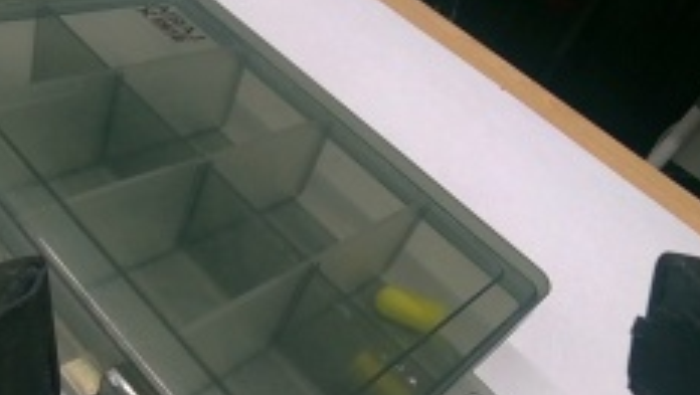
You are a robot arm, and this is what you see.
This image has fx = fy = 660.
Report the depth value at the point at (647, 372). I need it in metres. 0.093 metres.
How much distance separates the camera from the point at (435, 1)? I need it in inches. 67.7 inches.
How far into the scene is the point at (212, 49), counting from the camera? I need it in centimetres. 24.7 centimetres.
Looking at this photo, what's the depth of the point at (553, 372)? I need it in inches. 10.1 inches.
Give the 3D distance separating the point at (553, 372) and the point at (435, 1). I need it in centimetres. 157.2 centimetres.
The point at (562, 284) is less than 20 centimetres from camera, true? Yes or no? No.
